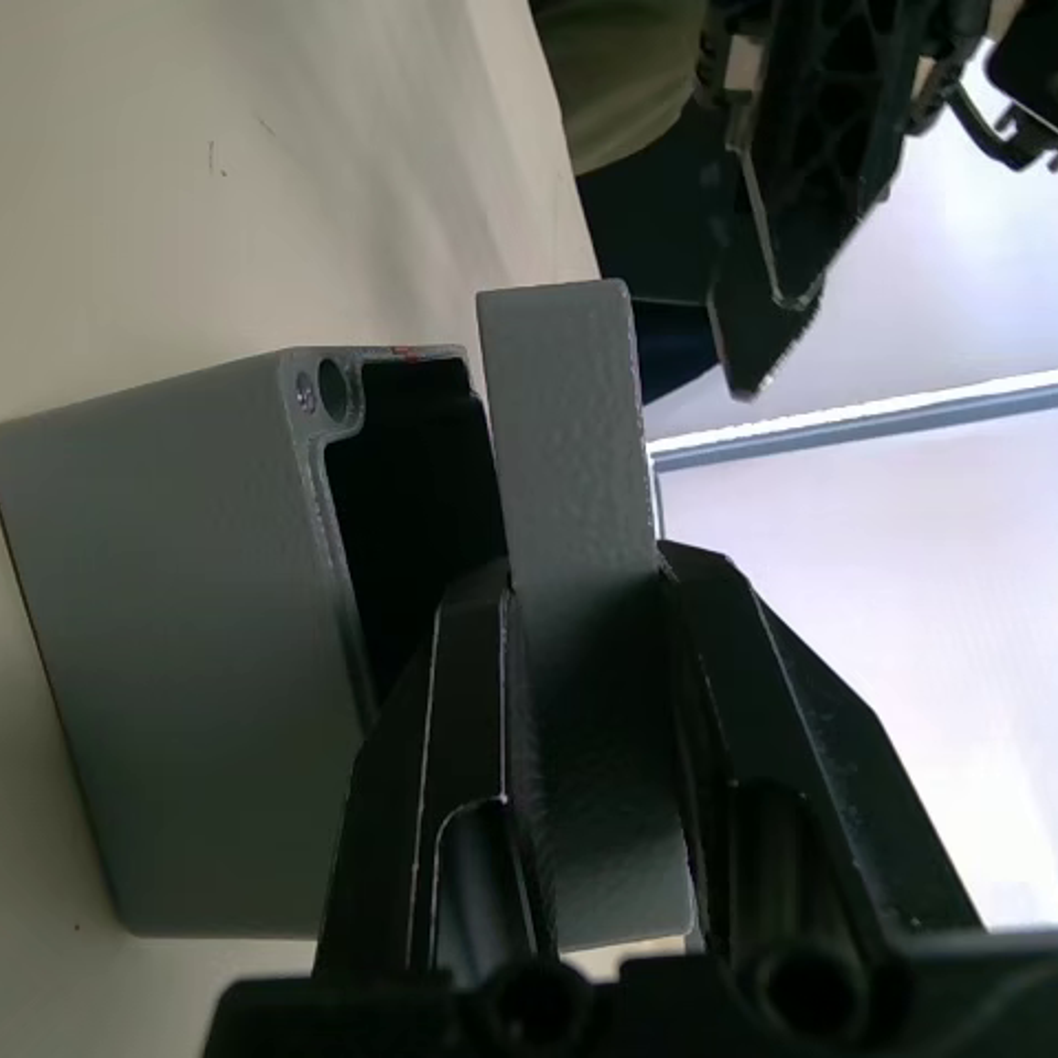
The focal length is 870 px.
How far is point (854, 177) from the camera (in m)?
0.155
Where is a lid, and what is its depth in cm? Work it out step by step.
Pixel: (578, 662)
Endpoints: (546, 286), (611, 942)
Span in the image = √((611 − 546)² + (942 − 286)²) = 659 px
True span ≈ 7.1 cm
Depth = focal length × true span / span in the image = 870 × 7.1 / 659 = 9.4 cm
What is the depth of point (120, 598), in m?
0.102
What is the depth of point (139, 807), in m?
0.105
